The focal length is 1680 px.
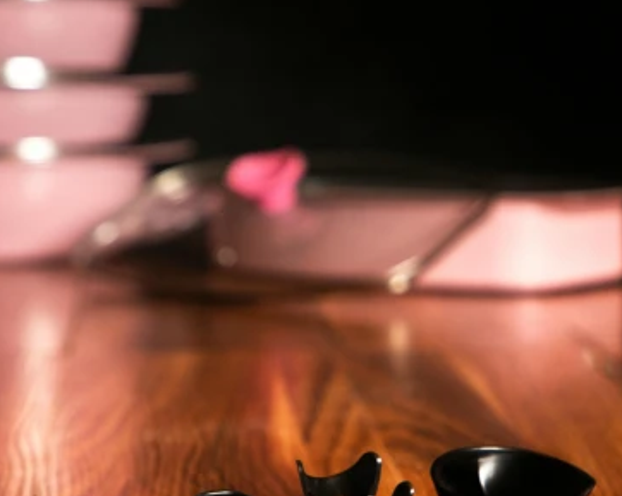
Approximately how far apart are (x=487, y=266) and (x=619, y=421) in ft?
1.79

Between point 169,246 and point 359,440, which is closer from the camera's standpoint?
point 359,440

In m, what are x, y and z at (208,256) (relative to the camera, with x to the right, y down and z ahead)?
(-0.11, 0.01, 1.83)

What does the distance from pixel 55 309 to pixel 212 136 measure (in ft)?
2.61

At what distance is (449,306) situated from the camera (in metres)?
1.58

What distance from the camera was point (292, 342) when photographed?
55.3 inches

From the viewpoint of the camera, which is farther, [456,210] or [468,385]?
[456,210]

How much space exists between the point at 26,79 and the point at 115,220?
21cm

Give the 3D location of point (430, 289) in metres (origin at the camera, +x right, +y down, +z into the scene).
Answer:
(0.12, 0.04, 1.65)

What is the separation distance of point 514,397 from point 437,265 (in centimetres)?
48

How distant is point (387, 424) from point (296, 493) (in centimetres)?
20

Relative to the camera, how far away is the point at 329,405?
1.15m

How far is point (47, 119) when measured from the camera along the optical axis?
6.05 feet

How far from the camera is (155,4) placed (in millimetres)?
2324

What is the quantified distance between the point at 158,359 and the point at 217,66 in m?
1.07

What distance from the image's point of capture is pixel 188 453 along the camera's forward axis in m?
1.00

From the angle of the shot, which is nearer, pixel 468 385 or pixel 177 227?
pixel 468 385

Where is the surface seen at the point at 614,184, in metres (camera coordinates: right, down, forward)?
(0.30, -0.06, 1.67)

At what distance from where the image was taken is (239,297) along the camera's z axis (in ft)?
5.41

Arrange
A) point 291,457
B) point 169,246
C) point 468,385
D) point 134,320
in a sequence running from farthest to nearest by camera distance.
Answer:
1. point 169,246
2. point 134,320
3. point 468,385
4. point 291,457

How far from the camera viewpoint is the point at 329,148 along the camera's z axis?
2330 millimetres

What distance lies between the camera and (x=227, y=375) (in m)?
1.26

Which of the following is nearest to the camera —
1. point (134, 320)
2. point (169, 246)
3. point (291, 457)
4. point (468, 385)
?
point (291, 457)
